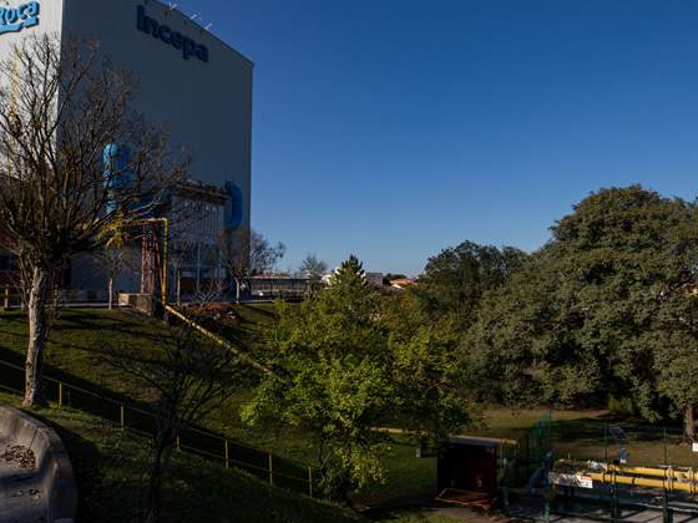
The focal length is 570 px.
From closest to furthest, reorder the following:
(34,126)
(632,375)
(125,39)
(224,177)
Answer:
(34,126), (632,375), (125,39), (224,177)

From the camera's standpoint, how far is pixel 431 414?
16332 mm

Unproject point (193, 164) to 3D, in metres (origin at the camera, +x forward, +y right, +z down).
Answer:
(59.13, -15.01, -9.55)

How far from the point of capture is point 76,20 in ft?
165

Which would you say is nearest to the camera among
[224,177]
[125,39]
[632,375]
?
[632,375]

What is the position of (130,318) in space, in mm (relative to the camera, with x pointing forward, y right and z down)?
(31187, -11005, 2909)

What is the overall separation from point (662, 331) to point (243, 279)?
3354 cm

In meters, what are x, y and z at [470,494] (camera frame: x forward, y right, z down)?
(17.14, 3.73, 7.10)

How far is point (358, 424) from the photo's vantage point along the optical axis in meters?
15.6

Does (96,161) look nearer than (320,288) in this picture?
Yes

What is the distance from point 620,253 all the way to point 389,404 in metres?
15.7

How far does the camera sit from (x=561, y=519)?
1583 centimetres

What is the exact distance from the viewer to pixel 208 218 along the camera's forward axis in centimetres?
5549

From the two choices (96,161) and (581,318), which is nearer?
(96,161)

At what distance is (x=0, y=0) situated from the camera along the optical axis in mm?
52558

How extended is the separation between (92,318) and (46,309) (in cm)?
1589

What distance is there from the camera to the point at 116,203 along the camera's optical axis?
1791 centimetres

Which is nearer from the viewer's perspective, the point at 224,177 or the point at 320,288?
the point at 320,288

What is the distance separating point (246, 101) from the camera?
7022cm

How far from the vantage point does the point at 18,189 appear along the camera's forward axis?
14.8m

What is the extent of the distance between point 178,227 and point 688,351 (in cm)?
3584

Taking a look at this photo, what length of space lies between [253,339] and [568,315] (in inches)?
723

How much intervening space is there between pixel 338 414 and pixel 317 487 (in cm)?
368
